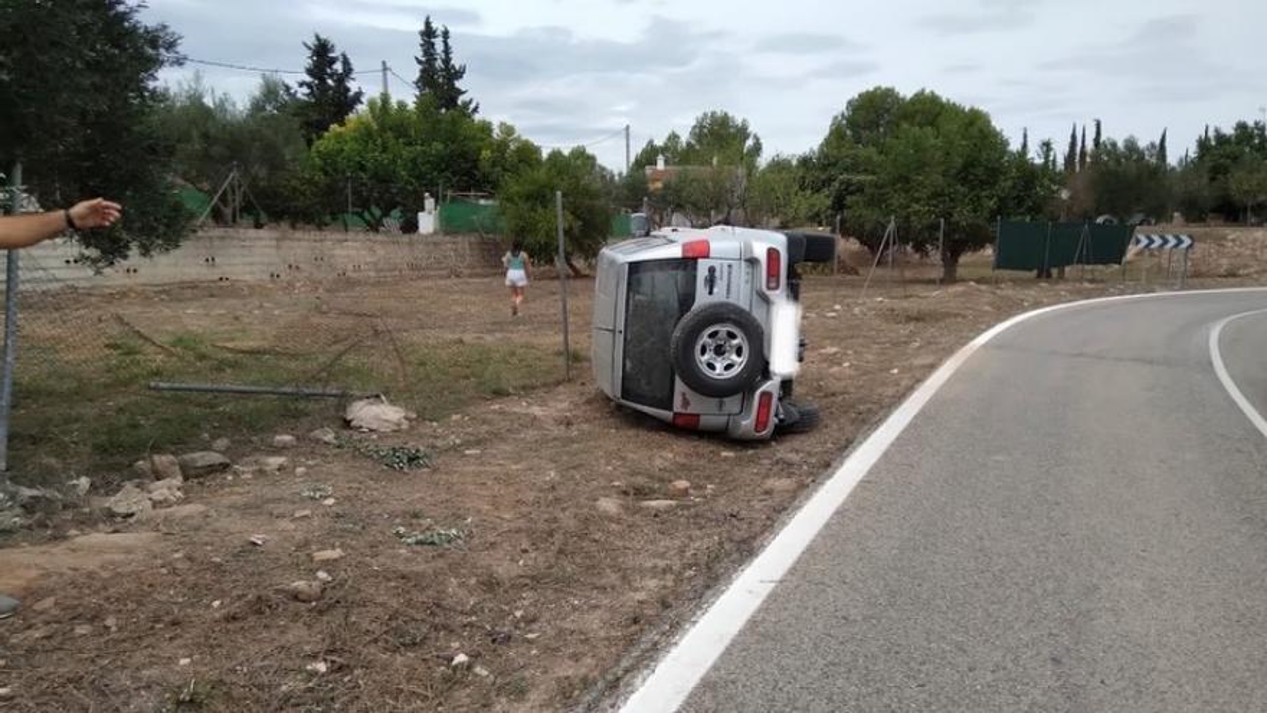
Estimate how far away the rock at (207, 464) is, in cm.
680.5
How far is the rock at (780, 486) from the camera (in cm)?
694.9
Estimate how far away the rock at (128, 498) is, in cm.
582.0
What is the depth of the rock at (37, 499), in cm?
570.7
